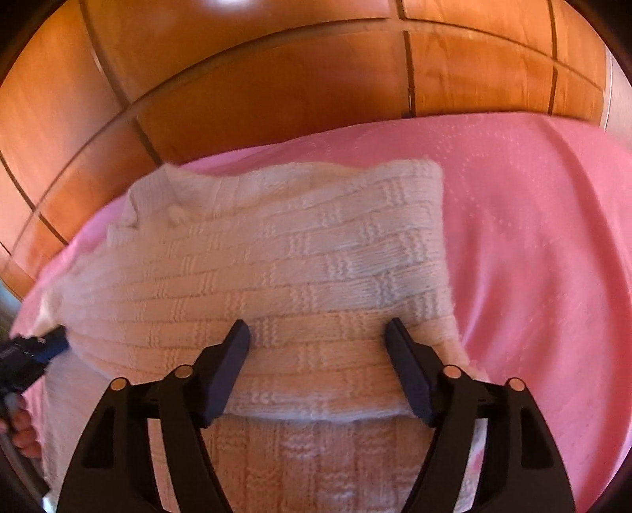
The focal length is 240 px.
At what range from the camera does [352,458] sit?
0.224ft

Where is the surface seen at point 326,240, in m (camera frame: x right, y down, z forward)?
(0.005, -0.011, 0.117)

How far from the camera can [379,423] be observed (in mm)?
75

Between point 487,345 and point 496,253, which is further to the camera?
point 496,253

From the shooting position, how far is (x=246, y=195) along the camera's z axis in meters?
0.154

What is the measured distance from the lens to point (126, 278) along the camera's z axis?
14.4 cm

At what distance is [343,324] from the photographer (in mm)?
98

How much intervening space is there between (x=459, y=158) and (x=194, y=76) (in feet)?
1.030

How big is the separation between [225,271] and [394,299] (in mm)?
85

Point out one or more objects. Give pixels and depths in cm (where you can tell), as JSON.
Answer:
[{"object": "cream basket-weave knitted sweater", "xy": [277, 268], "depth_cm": 11.6}, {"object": "pink bed sheet", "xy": [533, 237]}]

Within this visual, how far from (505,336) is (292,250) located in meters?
0.114

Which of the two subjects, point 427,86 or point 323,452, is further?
point 427,86

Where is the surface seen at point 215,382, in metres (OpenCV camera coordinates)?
(-0.033, 0.040, 0.068)

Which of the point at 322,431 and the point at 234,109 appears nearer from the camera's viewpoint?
the point at 322,431

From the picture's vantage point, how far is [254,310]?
10.8 centimetres

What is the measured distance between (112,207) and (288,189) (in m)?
0.335

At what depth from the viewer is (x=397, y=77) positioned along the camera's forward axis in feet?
0.791

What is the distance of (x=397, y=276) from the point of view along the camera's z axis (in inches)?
3.89
